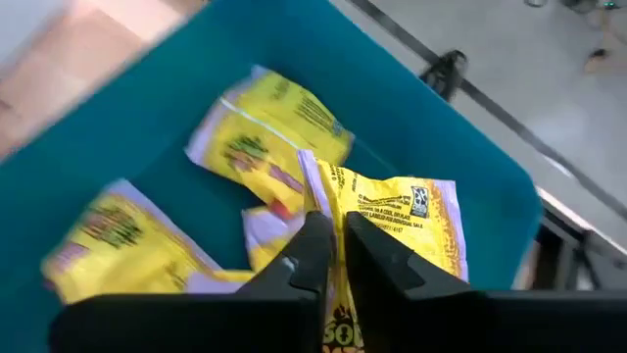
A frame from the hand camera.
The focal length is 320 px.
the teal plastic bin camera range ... 14.9 cm
